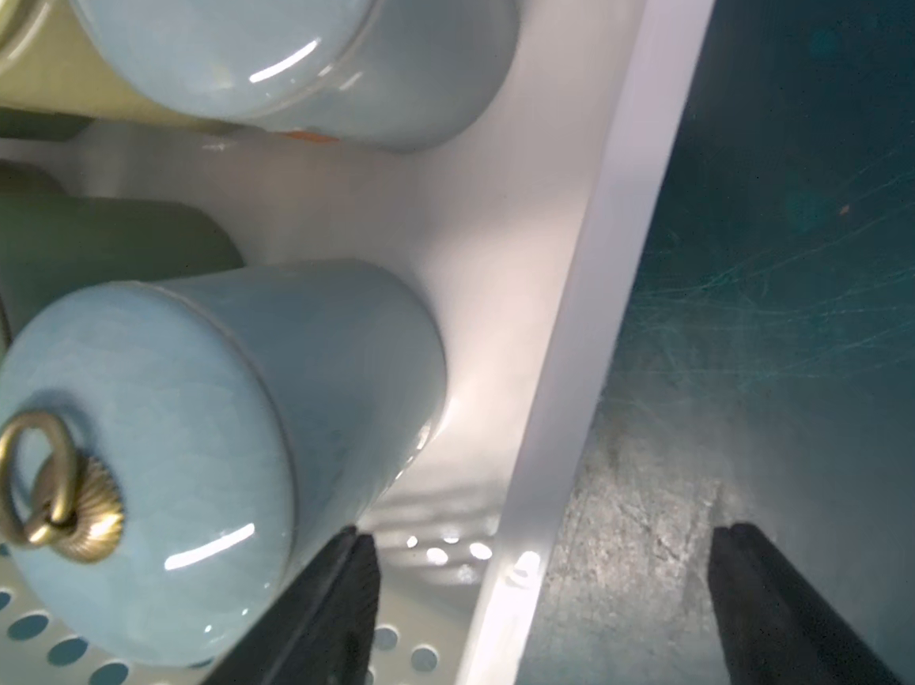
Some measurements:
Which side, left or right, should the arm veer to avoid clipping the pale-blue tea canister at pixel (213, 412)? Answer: Right.
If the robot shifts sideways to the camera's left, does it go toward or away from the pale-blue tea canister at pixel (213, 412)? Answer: Toward.
